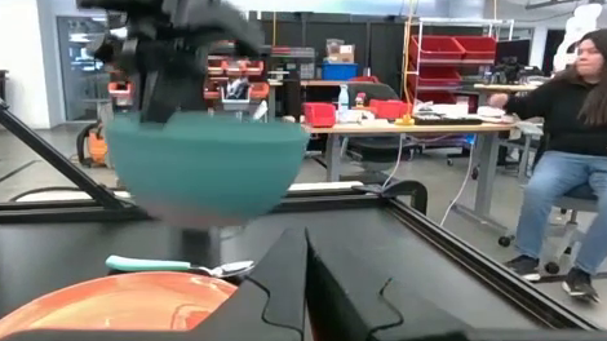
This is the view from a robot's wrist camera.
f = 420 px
[INFO] distance the seated person at (588, 131) to pixel (7, 79): 5.4 metres
[INFO] distance pixel (388, 155) to pixel (283, 268): 2.9 metres
[INFO] distance pixel (129, 289) to pixel (574, 136): 2.2 metres
[INFO] distance pixel (296, 114) to pixel (14, 18): 3.9 metres
[INFO] camera-nearest of pixel (283, 268) and the seated person at (588, 131): Pixel (283, 268)
[INFO] farther from camera (pixel (296, 114) vs pixel (7, 79)): Pixel (7, 79)
